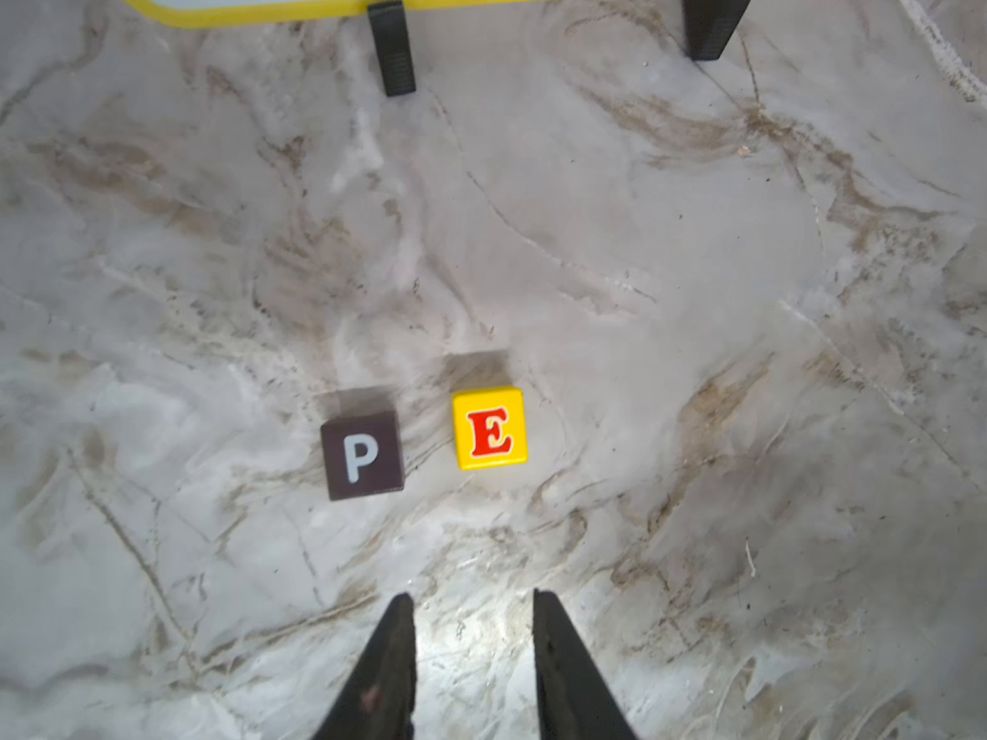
The forward offset of the yellow block at <489, 413> from the gripper's fingertips along the gripper's axis is 9 cm.
